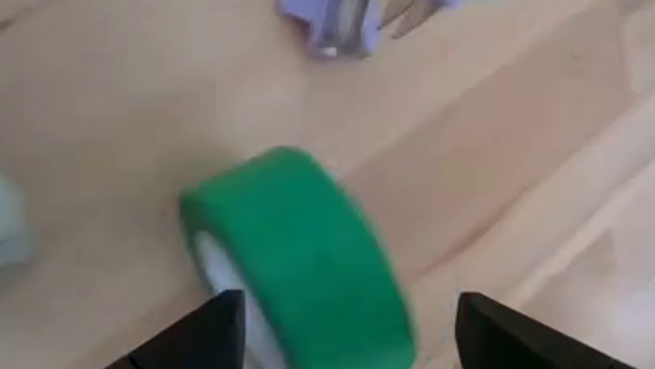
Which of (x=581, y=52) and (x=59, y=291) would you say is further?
(x=581, y=52)

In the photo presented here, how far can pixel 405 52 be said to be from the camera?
0.160 metres

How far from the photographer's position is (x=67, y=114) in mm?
117

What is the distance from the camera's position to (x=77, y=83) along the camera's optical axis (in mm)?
117

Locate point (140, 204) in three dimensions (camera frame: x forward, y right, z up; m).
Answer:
(0.129, -0.046, -0.005)

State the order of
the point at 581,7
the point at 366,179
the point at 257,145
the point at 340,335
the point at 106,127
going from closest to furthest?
1. the point at 340,335
2. the point at 106,127
3. the point at 257,145
4. the point at 366,179
5. the point at 581,7

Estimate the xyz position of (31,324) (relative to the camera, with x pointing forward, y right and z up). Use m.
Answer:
(0.121, -0.071, -0.033)

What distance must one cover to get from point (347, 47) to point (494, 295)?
11.7 cm

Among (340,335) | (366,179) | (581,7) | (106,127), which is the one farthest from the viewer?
(581,7)

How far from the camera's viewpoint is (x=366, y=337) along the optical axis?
10.4cm

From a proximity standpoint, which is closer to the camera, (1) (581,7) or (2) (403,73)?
(2) (403,73)

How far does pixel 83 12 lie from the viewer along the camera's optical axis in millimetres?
115

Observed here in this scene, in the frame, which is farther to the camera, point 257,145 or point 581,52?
point 581,52

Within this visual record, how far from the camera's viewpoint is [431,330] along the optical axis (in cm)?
19.0

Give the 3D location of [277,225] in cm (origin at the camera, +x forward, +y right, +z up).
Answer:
(10.3, -1.0, -0.8)

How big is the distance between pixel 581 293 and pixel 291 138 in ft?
0.526

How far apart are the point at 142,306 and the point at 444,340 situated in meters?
0.113

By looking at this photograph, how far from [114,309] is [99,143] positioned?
0.042m

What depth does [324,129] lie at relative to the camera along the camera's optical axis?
15.1 centimetres

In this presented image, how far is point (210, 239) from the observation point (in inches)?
4.74

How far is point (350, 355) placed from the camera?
102 mm

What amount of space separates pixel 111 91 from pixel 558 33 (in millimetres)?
151

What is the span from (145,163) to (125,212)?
1.3 cm
